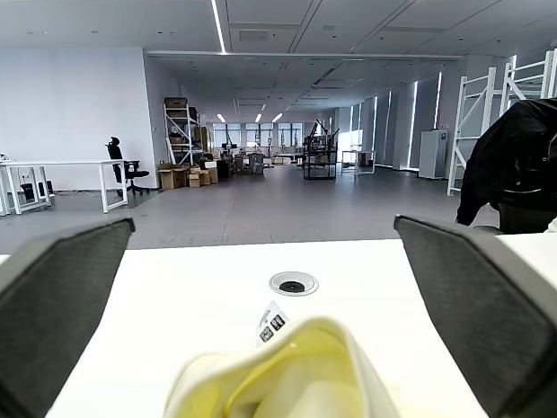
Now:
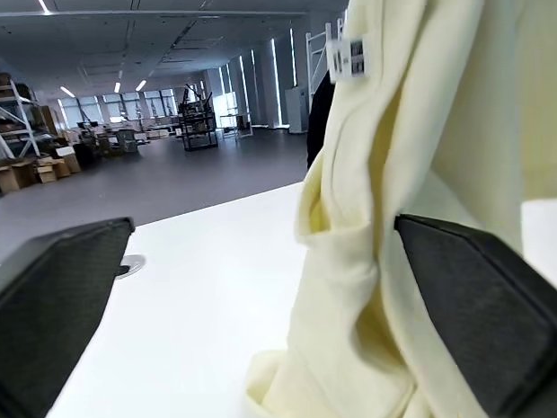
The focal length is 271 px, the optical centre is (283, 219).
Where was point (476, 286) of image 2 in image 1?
on the gripper
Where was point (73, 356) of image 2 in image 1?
on the gripper
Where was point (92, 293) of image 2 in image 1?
on the gripper
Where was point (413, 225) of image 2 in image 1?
on the gripper
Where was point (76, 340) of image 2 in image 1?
on the gripper
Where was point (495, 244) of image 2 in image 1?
on the gripper
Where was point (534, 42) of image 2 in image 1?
out of view
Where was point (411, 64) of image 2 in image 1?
out of view
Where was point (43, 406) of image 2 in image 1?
on the gripper
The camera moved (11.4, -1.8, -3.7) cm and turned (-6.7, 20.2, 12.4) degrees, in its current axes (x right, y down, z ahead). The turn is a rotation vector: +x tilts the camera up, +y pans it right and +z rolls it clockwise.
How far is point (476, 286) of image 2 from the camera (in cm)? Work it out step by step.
In image 1: it moves with the camera, so can't triangulate
Depth ~ 6.0 cm
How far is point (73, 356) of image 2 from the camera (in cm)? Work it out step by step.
In image 1: it moves with the camera, so can't triangulate
Depth ~ 7.1 cm
